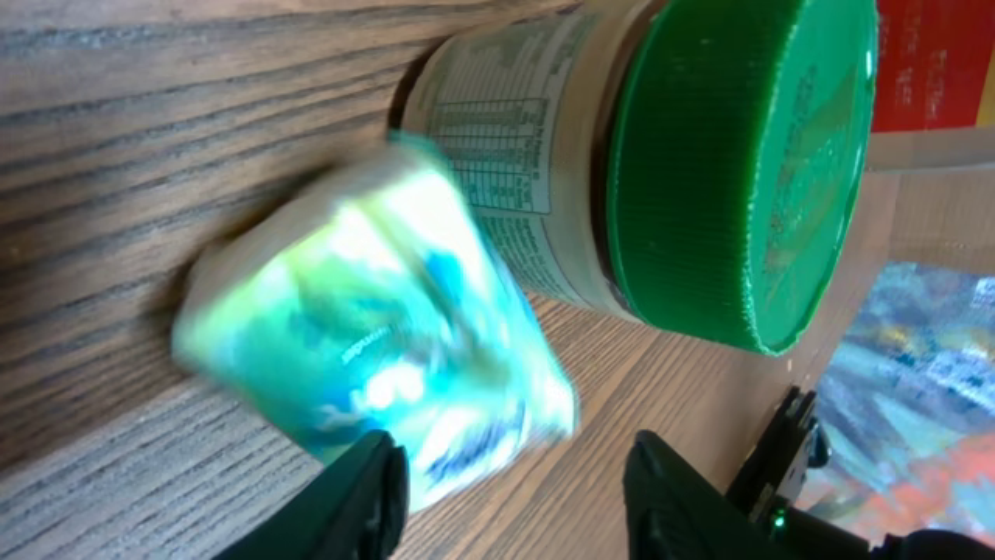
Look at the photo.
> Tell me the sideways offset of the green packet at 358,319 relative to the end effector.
2.4 cm left
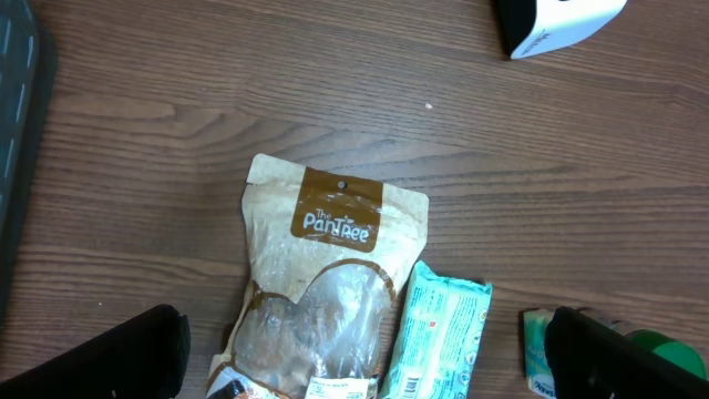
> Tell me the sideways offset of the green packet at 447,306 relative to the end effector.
7.7 cm right
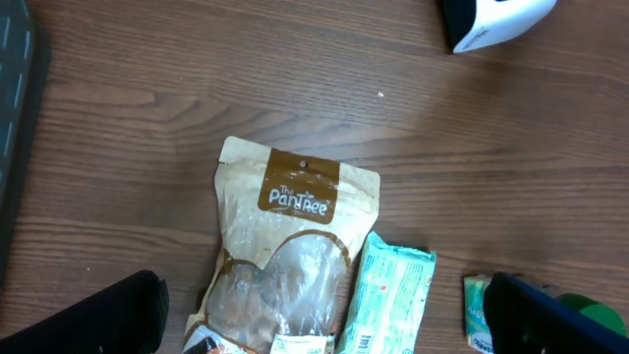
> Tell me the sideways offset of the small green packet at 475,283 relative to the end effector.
16.8 cm right
